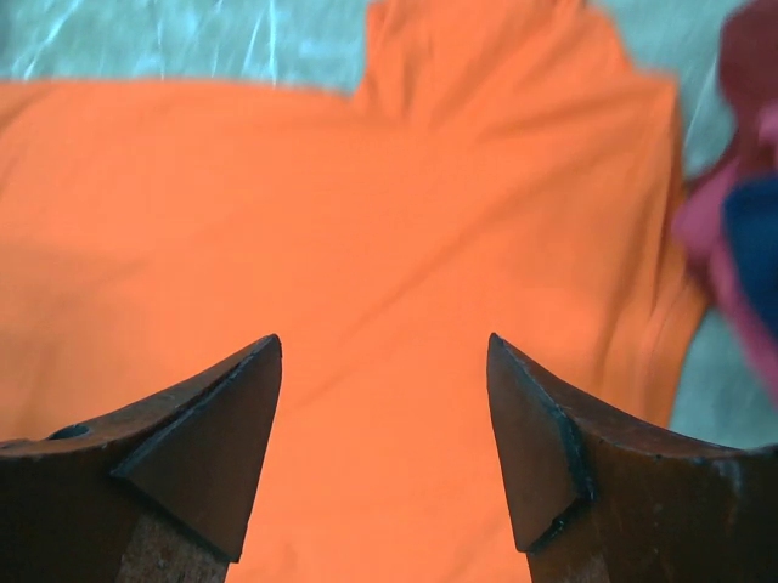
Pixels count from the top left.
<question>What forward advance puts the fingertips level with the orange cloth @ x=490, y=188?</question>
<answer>Along the tool axis, the orange cloth @ x=490, y=188 sits beyond the tool tip by 0.18 meters.</answer>
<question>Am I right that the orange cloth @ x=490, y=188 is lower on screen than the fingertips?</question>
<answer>No.</answer>
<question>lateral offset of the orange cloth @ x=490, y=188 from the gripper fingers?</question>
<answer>The sideways correction needed to align the end effector with the orange cloth @ x=490, y=188 is 0.07 meters right.</answer>
